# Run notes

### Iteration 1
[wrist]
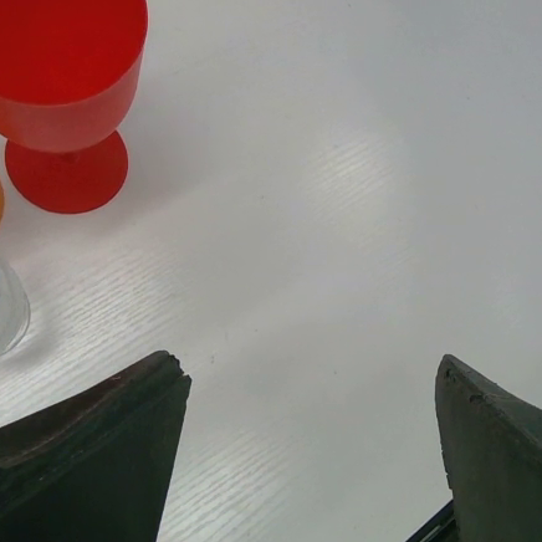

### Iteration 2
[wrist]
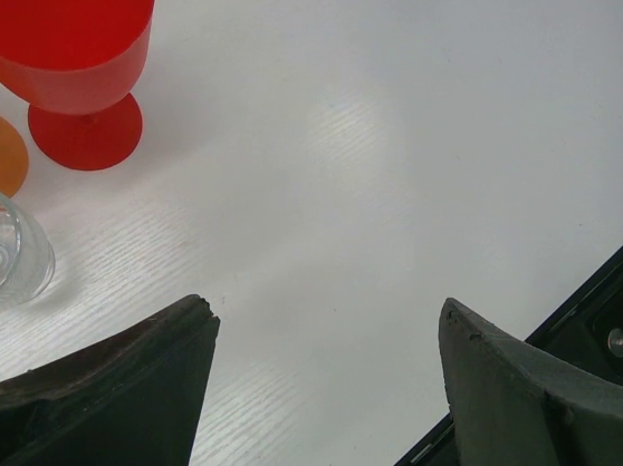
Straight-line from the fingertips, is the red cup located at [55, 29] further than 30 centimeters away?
no

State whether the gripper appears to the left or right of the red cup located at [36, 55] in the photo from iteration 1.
right

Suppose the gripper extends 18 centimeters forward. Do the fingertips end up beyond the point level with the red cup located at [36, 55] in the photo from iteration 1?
yes

